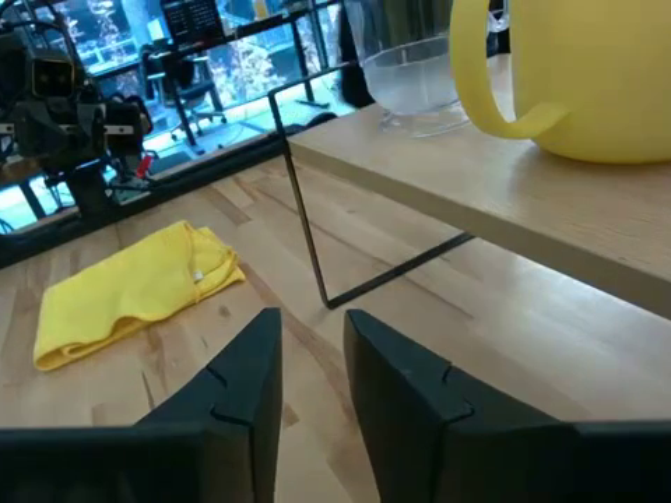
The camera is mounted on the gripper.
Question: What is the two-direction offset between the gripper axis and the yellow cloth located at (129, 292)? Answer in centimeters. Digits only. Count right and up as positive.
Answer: [-16.6, -14.8]

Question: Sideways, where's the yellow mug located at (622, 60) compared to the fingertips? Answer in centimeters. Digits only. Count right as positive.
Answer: +9.2

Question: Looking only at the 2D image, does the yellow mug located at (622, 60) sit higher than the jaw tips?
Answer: yes

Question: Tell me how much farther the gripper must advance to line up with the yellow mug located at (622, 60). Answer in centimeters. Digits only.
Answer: 5.0

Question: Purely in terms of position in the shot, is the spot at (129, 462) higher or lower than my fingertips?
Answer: lower

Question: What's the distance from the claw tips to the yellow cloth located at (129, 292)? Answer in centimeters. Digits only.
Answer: 39.3

